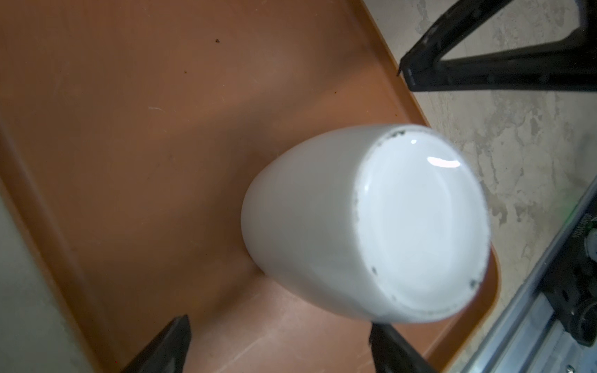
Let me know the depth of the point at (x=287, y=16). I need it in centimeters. 18.4 cm
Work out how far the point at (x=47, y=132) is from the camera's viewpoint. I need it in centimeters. 11.9 cm
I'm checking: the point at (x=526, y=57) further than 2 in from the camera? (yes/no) yes
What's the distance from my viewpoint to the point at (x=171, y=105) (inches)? 5.7 in
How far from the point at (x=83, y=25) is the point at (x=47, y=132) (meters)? 0.067 m
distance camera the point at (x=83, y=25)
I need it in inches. 5.1 in
